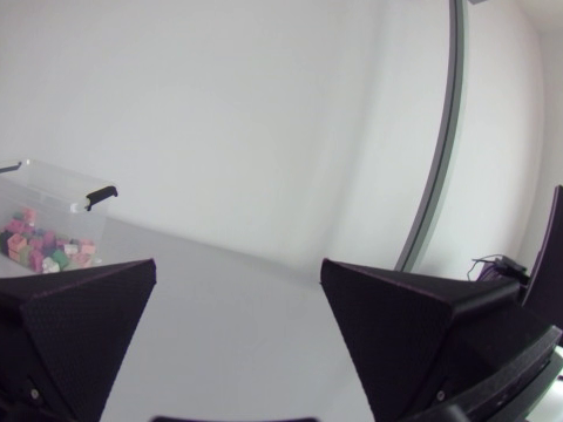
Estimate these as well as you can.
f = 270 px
The spot at pixel (160, 265) is at a depth of fifty-seven centimetres.
The container at pixel (47, 211) is at a depth of thirty centimetres.
The spot at pixel (309, 120) is at a depth of seventy-seven centimetres.
The spot at pixel (317, 182) is at a depth of eighty-three centimetres.
The spot at pixel (346, 329) is at a depth of ten centimetres.
The spot at pixel (336, 15) is at a depth of seventy centimetres.
The z-distance from the camera to the spot at pixel (181, 253) is sixty-seven centimetres.
By my estimate, the spot at pixel (330, 375) is forty centimetres from the camera.
